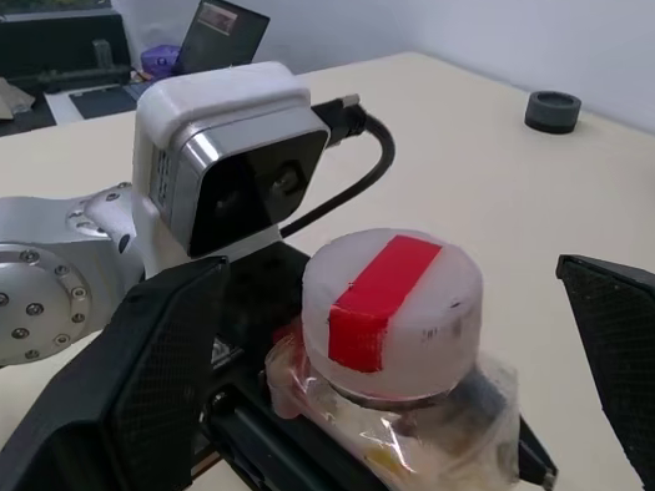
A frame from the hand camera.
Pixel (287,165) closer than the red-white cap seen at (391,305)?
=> no
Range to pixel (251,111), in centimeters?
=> The depth is 13.2 cm.
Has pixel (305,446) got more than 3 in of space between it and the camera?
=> yes
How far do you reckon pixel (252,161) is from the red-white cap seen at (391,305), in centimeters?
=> That's roughly 5.9 cm.
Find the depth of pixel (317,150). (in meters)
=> Approximately 0.147 m.
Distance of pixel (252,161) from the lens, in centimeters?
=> Roughly 13.1 cm from the viewpoint.
